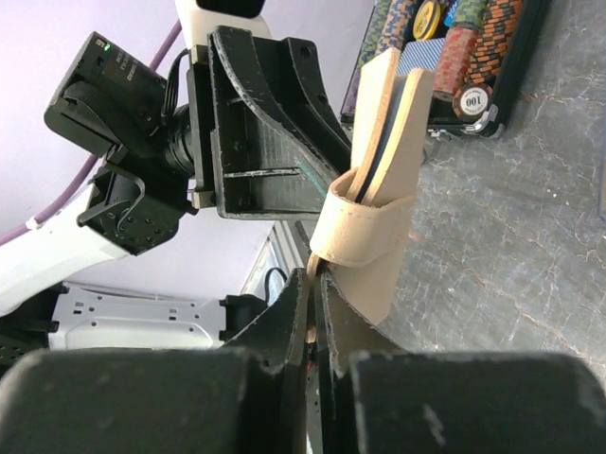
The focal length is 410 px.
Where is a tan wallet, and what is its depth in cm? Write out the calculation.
Location: (359, 236)
Endpoints: (342, 175), (414, 194)
Apparent size = √((414 - 342)² + (194 - 175)²) = 74 px
Actual size ≈ 2.5 cm
Distance = focal length × actual size / apparent size = 410 × 2.5 / 74 = 13.9 cm
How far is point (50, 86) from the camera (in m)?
0.589
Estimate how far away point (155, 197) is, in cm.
30.5
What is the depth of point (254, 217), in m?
0.215
